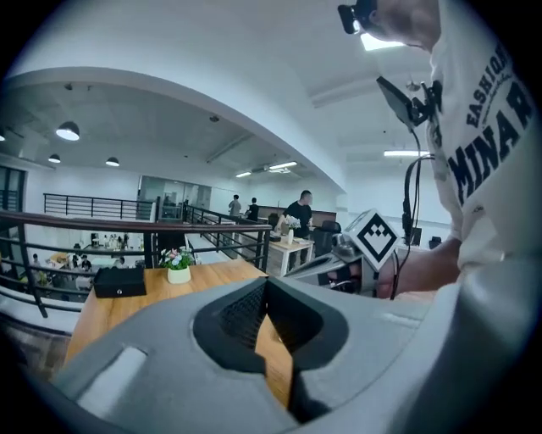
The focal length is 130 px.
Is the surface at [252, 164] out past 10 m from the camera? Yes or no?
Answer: No.
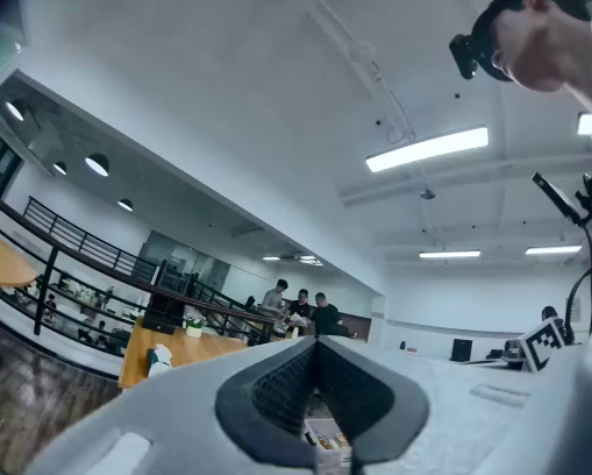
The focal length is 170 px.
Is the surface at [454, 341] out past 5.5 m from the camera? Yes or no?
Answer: No.
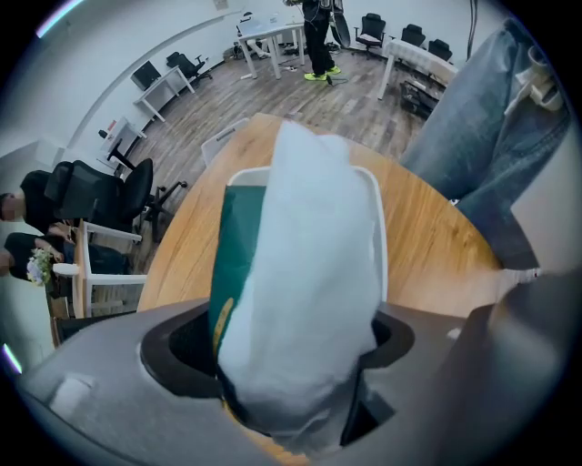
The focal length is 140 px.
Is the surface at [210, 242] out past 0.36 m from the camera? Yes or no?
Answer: No.
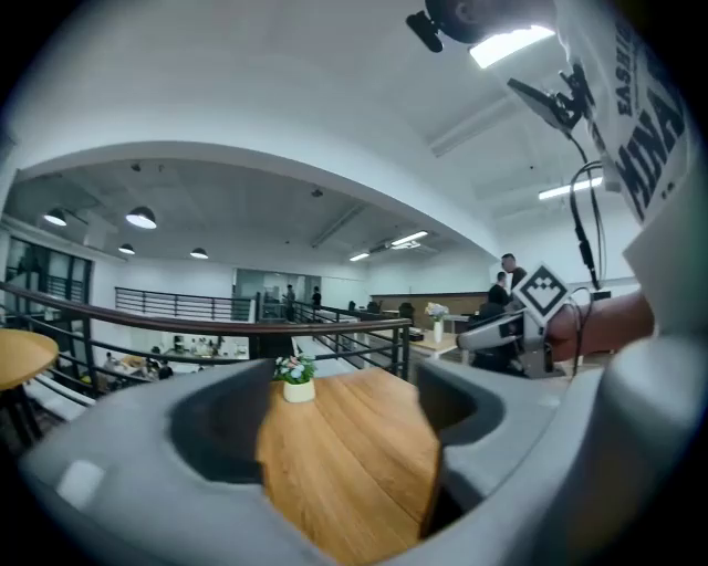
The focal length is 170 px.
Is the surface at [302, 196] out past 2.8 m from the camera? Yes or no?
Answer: Yes.
